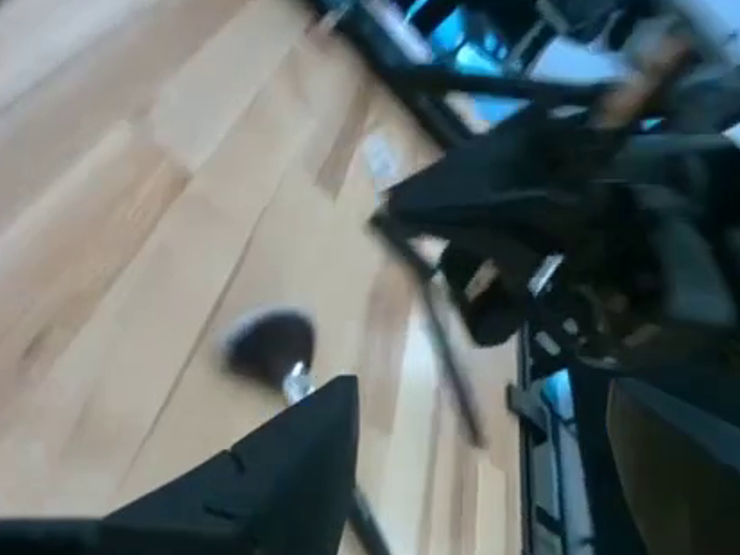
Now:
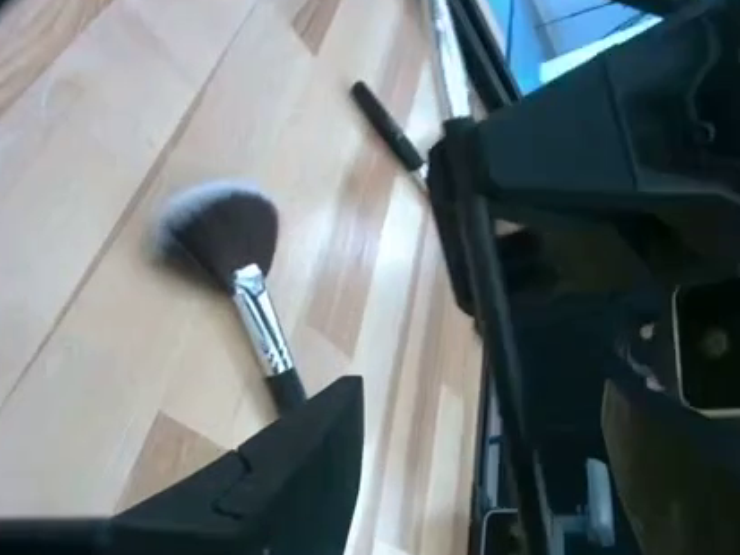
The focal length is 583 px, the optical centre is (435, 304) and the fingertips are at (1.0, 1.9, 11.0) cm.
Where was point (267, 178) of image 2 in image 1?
[304, 297]
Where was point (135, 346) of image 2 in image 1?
[213, 431]
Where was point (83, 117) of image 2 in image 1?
[168, 272]
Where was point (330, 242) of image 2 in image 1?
[362, 346]
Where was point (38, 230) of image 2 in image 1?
[143, 353]
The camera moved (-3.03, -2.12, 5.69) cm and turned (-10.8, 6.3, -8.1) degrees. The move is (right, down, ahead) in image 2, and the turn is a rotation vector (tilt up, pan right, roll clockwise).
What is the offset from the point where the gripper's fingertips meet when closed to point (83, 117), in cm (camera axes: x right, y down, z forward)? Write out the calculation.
Match in image 1: (168, 272)
Lens distortion: small
Without the rotation = (168, 272) rotated by (10.8, -6.3, 8.1) degrees = (91, 108)
Shift in y = 108 − 117 = -9 px, too small to triangulate
Depth ≈ 19.9 cm
Right of the camera ≈ -12.2 cm
Down from the camera ≈ -6.5 cm
Offset = (right, down, depth) − fingertips = (-12.2, -6.5, 19.9) − (1.0, 1.9, 11.0) = (-13.2, -8.4, 8.9) cm
Between the fingers? no
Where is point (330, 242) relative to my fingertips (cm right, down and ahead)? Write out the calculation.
Match in image 1: (362, 346)
Lens distortion: small
Without the rotation = (362, 346) rotated by (10.8, -6.3, 8.1) degrees = (298, 220)
Shift in x = 298 − 330 = -32 px
Pixels from centre = 298 − 435 = -137 px
Depth = (focal length × move right − pixels from centre × move ahead) ÷ shift = (583 × (-3.03) − (-137) × 5.69) ÷ (-32) = (-1766.49 − (-779.53)) ÷ (-32) = -986.96 ÷ (-32) = 30.8 cm
Right of the camera = (x − centre x) × depth ÷ focal length = (330 − 435) × 30.8 ÷ 583 = -5.5 cm
Down from the camera = (y − centre y) × depth ÷ focal length = (242 − 304) × 30.8 ÷ 583 = -3.3 cm
Offset = (right, down, depth) − fingertips = (-5.5, -3.3, 30.8) − (1.0, 1.9, 11.0) = (-6.5, -5.2, 19.8) cm
Between the fingers? no
